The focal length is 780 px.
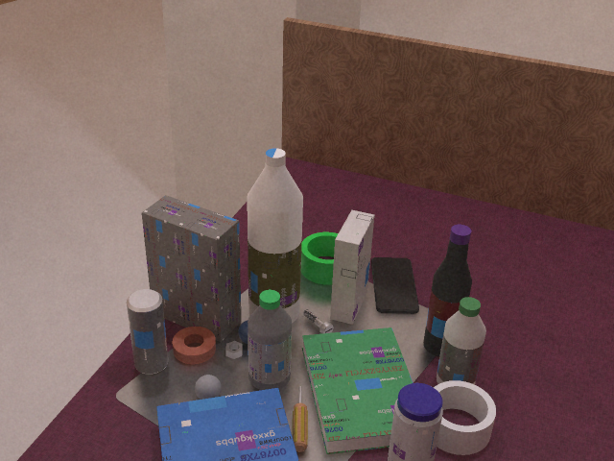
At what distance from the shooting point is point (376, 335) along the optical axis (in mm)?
1269

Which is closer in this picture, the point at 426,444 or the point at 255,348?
the point at 426,444

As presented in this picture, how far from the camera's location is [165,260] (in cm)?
125.1

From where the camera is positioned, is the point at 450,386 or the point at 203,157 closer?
the point at 450,386

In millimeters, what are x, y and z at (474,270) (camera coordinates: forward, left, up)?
(1471, -315, -75)

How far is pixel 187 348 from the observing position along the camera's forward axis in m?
1.244

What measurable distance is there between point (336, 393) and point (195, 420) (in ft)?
0.696

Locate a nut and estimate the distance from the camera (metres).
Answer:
[236,347], 1.268 metres

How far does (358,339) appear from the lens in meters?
1.260

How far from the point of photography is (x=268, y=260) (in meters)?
1.239

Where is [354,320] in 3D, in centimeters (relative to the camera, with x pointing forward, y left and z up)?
(133.9, -8.1, -15.4)

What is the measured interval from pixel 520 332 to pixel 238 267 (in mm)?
493

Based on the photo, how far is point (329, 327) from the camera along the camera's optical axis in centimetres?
129.8

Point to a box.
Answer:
(351,266)

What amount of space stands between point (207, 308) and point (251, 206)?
0.187 meters

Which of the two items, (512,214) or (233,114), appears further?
(233,114)

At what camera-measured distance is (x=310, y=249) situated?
1461 millimetres

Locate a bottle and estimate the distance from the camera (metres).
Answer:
(448, 288), 1.195 metres

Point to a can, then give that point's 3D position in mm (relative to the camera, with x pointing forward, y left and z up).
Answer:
[148,330], at (1165, 237, -150)

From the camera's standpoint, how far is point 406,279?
1424mm

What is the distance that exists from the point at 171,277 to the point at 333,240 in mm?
343
